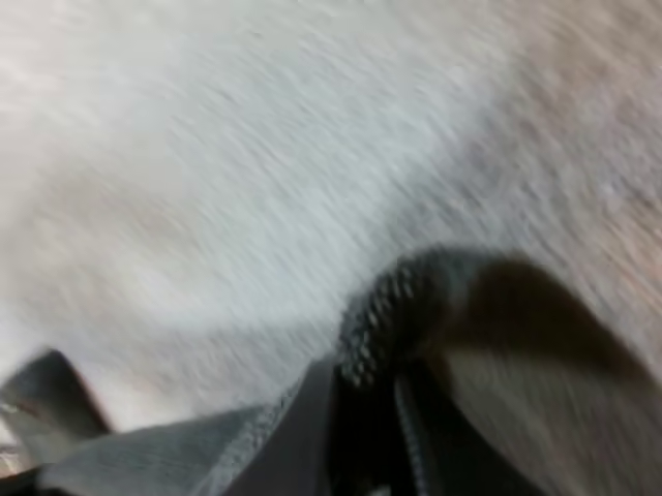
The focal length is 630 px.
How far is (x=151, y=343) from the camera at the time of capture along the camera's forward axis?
0.345m

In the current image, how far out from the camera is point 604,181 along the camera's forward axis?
17.0cm

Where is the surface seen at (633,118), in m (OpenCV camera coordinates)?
(0.074, -0.035, 0.159)

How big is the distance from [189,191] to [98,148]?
61mm

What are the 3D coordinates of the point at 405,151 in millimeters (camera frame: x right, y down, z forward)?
(22, -34, 202)

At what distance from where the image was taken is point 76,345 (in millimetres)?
401

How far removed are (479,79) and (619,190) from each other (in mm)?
49

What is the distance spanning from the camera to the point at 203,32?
0.765 ft

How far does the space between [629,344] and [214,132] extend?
16.7 cm

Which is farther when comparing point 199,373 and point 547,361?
point 199,373

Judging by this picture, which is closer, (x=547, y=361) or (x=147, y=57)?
(x=547, y=361)

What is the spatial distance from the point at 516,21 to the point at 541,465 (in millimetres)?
144

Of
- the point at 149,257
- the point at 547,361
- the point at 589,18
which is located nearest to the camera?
the point at 589,18

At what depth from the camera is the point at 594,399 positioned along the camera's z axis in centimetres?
19.5

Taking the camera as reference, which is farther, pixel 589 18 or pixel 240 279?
pixel 240 279

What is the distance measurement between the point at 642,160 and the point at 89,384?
36.2cm

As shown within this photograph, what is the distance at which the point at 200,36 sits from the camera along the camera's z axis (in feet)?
0.771

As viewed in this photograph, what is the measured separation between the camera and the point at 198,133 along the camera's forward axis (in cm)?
25.7

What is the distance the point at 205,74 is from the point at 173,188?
60 mm

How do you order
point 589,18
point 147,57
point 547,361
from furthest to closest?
1. point 147,57
2. point 547,361
3. point 589,18

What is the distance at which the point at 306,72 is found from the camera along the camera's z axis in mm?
213

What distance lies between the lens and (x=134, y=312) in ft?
1.125

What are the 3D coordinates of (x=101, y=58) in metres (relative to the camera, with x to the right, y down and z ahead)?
(-0.102, -0.086, 0.274)
